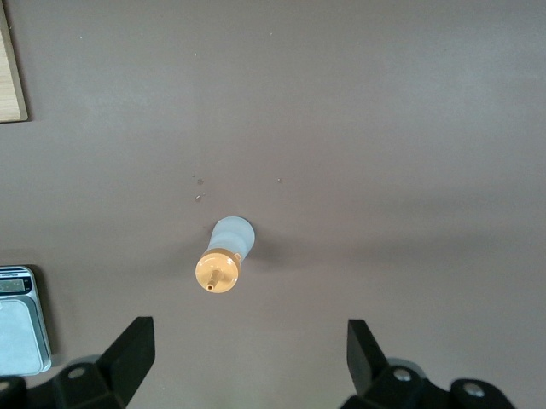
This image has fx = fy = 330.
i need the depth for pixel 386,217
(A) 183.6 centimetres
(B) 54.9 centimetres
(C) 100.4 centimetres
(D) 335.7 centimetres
B
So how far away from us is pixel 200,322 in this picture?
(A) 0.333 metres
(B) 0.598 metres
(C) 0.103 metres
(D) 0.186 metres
B
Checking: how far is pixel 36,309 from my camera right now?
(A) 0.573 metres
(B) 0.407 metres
A
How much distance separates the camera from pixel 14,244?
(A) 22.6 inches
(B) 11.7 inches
A
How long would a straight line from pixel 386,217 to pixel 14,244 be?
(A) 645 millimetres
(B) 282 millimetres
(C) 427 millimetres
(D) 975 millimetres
A
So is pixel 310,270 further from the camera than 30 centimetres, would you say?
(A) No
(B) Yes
B
